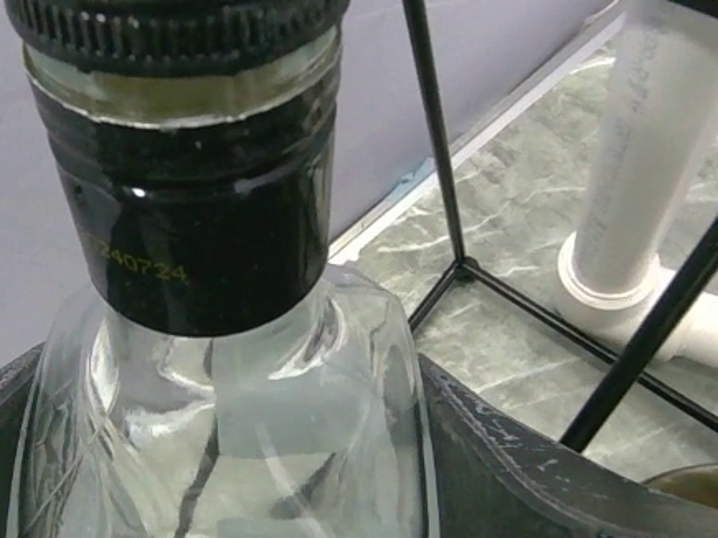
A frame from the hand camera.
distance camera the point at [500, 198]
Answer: 33.4 centimeters.
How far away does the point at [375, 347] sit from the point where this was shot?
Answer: 12.3 centimeters.
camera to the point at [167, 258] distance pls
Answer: 8.7 centimeters.
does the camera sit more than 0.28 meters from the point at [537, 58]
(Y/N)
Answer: Y.
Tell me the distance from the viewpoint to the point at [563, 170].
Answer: 33.2 centimeters.
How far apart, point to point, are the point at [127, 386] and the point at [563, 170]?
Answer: 26.8 centimeters.
